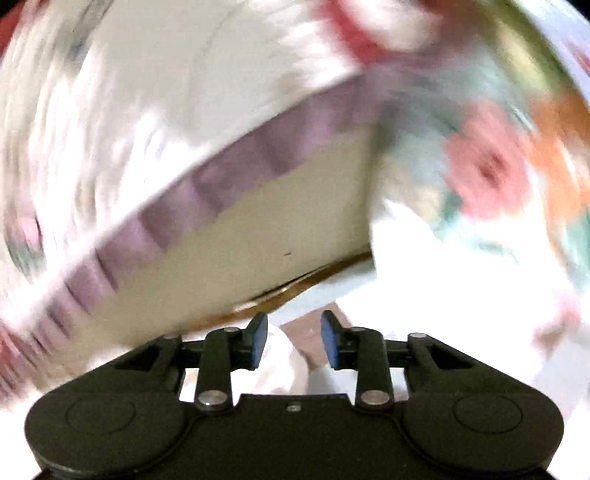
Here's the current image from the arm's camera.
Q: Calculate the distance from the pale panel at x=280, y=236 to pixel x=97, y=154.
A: Around 0.213 m
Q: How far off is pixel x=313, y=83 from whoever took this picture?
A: Around 0.195 m
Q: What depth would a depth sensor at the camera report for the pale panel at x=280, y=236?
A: Around 0.307 m
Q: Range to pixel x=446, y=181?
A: Around 0.290 m
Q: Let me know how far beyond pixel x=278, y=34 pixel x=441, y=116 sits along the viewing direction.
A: Around 0.075 m
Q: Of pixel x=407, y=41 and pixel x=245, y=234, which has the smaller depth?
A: Pixel x=407, y=41
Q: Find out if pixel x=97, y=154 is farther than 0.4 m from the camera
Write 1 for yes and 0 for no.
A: 0
